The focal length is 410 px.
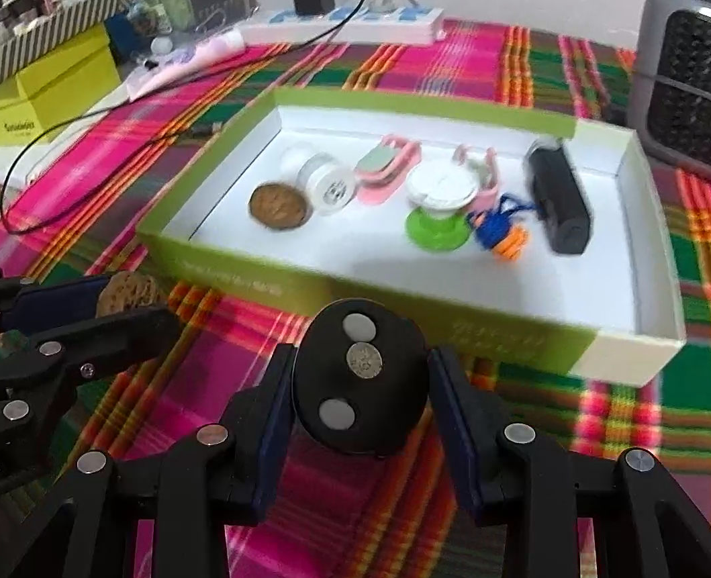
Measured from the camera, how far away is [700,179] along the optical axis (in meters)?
0.207

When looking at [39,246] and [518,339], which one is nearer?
[518,339]

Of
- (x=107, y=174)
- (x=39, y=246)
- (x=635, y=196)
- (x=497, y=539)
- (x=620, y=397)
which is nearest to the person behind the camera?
(x=497, y=539)

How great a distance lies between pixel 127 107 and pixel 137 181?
0.164m

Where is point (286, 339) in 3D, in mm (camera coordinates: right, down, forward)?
(-30, 22, 175)

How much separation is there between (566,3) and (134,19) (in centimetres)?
63.9

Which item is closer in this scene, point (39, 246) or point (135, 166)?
point (39, 246)

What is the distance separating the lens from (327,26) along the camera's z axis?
0.387 meters

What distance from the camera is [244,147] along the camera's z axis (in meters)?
0.244

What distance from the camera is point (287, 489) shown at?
13.6cm

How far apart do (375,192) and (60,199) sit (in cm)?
26.3

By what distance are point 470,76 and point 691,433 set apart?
31.5cm

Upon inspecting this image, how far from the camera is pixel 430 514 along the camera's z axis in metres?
0.126

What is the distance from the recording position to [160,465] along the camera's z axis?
0.075 meters

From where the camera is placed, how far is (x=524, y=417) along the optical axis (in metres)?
0.141

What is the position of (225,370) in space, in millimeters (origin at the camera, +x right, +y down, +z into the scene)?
(-55, 36, 169)

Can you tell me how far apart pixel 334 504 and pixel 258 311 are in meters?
0.092

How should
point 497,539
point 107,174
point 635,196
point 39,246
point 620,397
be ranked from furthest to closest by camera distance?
1. point 107,174
2. point 39,246
3. point 635,196
4. point 620,397
5. point 497,539

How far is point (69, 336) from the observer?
0.100m

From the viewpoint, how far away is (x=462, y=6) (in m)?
0.471

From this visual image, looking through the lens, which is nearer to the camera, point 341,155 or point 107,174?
point 341,155

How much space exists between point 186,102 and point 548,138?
0.318 m

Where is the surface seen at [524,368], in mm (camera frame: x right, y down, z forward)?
(67, 33, 153)
